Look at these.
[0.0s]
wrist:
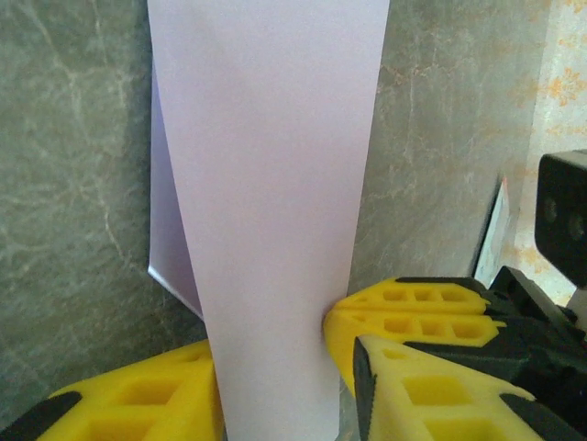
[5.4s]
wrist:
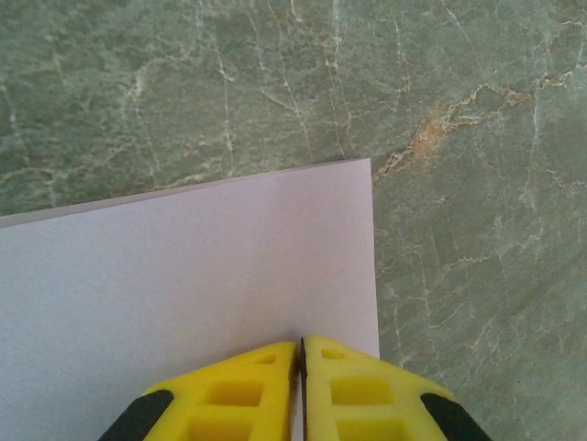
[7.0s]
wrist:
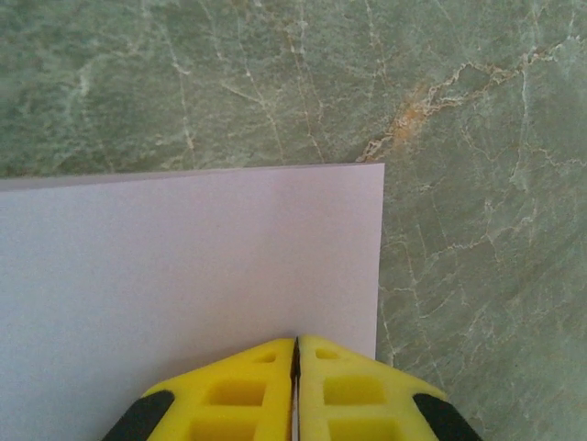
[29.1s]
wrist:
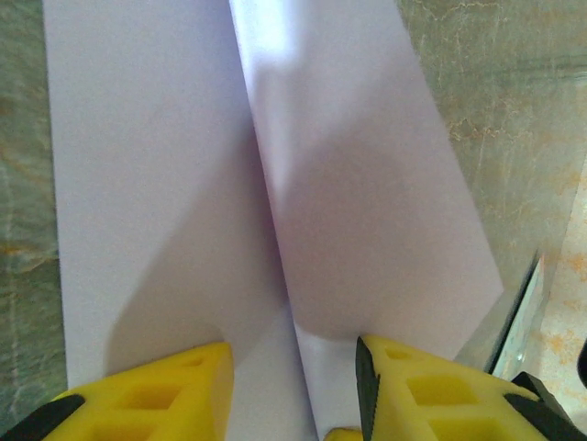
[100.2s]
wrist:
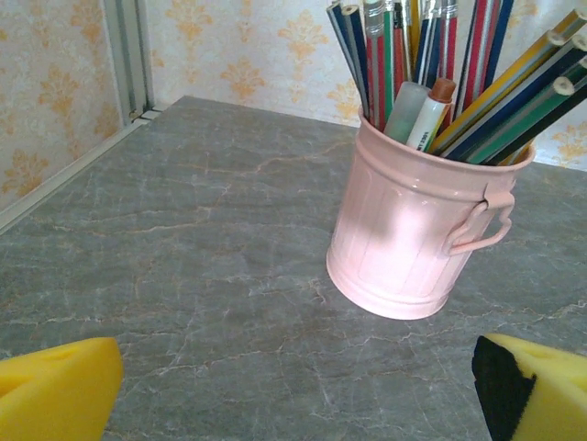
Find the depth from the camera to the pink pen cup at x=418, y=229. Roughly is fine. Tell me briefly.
The depth is 19 cm.
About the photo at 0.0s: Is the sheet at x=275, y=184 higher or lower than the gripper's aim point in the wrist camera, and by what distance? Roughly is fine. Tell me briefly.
Should be 3 cm up.
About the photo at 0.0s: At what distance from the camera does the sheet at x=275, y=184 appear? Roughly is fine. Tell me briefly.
12 cm, roughly.
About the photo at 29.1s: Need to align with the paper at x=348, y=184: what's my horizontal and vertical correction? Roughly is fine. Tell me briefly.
That's 2 cm right and 4 cm up.
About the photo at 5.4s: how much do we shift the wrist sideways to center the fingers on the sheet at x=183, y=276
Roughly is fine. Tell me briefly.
My estimate is 2 cm left.
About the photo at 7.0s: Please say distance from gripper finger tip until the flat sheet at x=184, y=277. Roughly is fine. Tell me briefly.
Estimated at 4 cm.
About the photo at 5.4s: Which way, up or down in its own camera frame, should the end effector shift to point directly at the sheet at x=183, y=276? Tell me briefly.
Looks like up.
